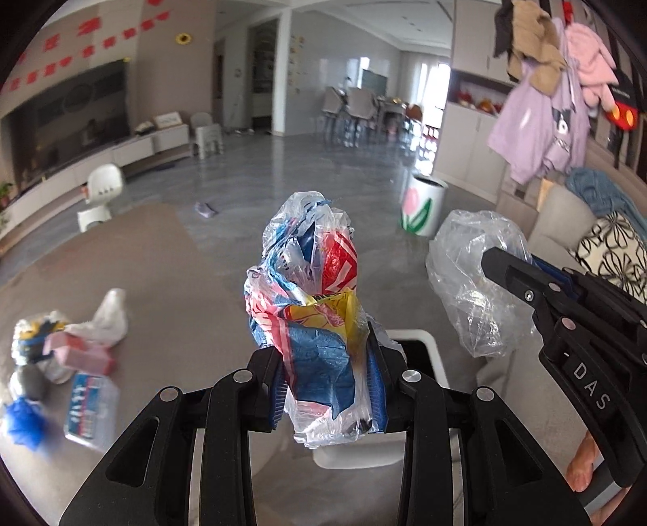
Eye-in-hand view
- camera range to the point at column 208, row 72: 193 centimeters
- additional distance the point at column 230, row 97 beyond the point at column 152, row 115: 157 centimeters
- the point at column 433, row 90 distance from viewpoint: 368 centimeters
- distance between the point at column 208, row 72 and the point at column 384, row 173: 235 centimeters
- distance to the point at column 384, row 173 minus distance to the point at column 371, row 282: 120 centimeters
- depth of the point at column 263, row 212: 134 centimeters
